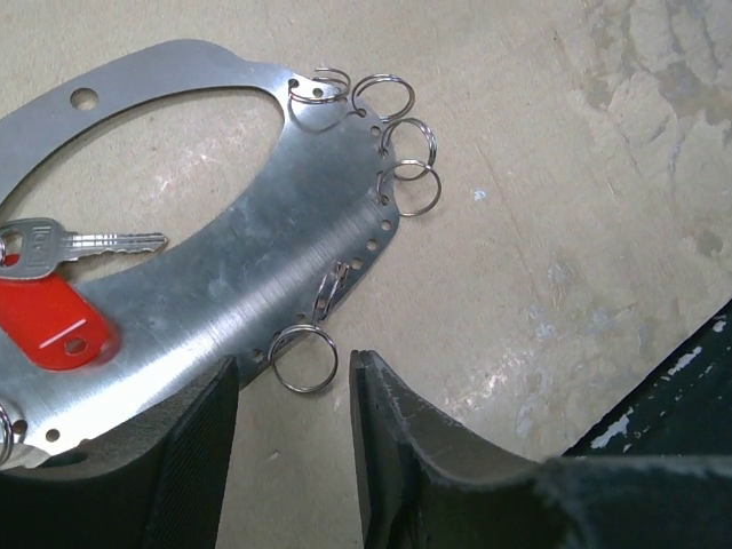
[request] From the wrist camera's view, on which side of the gripper, left or right, could another object sit while sharing the silver key at (50, 246)'s side?
(A) right
(B) left
[reply] B
[request] Cropping away the half of the image without the red-tagged key at (64, 336), which half would be kept, left or right?
(A) right
(B) left
[reply] B
[request] If this photo were cropped to just its left half, would most of the red-tagged key at (64, 336) survive the crop?
(A) no
(B) yes
[reply] B
